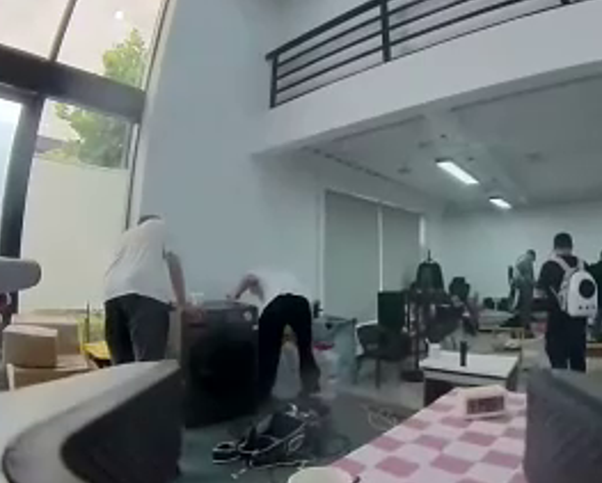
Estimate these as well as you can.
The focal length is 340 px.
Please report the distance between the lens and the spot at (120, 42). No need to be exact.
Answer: 303 cm
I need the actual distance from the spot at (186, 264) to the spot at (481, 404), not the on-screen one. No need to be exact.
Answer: 284 cm
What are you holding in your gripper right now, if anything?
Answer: Nothing that can be seen
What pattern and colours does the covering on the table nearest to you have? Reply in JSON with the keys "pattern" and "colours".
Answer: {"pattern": "checkered", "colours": ["pink", "white"]}
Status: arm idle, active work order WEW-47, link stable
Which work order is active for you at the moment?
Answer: WEW-47
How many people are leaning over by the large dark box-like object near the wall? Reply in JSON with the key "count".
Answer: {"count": 2}
